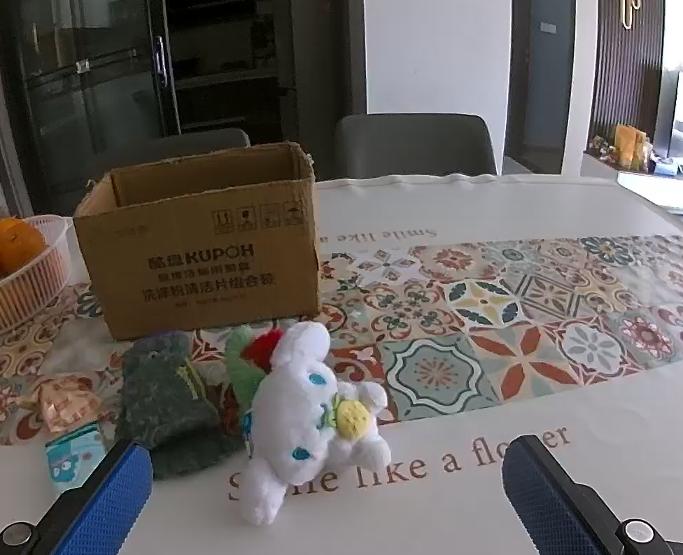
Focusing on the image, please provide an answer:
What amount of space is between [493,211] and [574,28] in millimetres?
2699

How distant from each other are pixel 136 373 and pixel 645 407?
1.512 feet

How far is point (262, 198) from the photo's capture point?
14.72 inches

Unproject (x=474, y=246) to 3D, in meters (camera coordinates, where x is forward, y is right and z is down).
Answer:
(0.587, 0.186, -0.045)

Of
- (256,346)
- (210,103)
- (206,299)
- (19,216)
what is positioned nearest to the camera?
(256,346)

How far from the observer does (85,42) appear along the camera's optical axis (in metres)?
1.304

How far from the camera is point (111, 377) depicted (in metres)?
0.376

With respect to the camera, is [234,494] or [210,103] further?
[210,103]

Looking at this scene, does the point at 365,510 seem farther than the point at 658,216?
No

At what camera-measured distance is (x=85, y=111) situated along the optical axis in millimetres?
1452

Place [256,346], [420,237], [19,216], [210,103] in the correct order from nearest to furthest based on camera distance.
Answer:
1. [256,346]
2. [420,237]
3. [19,216]
4. [210,103]

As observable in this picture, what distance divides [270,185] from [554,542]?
34.4cm

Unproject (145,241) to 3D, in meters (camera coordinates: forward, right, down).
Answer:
(0.370, -0.180, -0.036)

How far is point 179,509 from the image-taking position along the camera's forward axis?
0.855 feet

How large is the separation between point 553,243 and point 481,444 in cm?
40.6

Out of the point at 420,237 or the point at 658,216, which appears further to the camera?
the point at 658,216

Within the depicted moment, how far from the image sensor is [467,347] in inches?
15.95

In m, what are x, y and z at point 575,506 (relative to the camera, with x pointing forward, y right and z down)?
(0.070, 0.049, 0.045)

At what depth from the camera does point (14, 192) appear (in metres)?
1.439

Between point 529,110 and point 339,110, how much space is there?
7.900ft

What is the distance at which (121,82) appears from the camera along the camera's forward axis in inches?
56.14

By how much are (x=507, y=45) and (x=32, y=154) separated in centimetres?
201.7

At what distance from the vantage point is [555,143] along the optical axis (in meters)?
2.945
